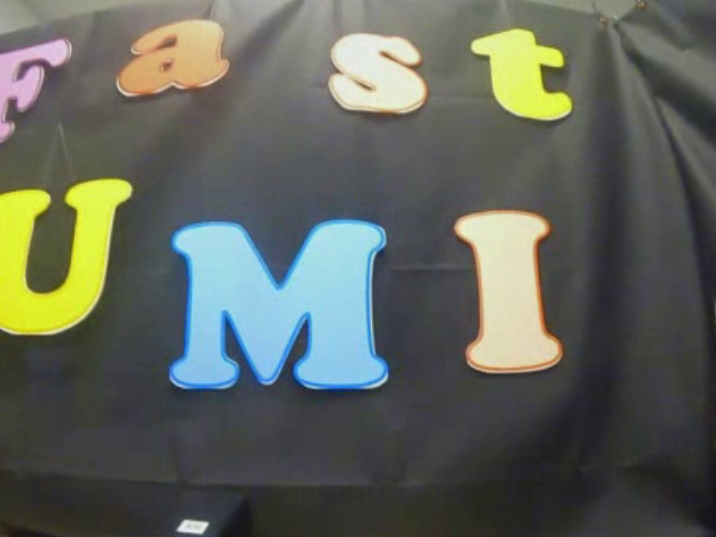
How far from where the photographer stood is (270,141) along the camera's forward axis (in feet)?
2.74

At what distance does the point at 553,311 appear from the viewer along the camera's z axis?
77.0 centimetres

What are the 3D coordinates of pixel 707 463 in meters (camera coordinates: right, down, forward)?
(0.632, 0.347, 0.675)

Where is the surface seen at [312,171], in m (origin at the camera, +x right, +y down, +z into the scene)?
(-0.071, -0.182, 0.821)

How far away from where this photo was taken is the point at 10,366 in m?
0.71

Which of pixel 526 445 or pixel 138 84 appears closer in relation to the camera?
pixel 526 445

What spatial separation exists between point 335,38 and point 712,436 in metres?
1.09

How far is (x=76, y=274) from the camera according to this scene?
75.3 cm

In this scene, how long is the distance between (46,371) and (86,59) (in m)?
0.75

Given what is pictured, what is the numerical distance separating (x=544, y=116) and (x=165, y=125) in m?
0.69

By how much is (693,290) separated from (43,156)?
1.23 meters

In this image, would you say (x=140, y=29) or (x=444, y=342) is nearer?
(x=444, y=342)

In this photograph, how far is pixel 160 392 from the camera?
2.322ft

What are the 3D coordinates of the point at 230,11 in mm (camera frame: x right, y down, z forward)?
(-252, -646, 947)

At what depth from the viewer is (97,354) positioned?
72.1cm

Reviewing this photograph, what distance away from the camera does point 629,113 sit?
2.898 ft

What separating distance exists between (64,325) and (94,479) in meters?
0.29

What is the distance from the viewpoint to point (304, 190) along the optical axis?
2.657 ft

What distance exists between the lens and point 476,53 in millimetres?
931

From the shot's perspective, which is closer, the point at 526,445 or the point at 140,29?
the point at 526,445

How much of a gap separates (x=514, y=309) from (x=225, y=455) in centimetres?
51.2
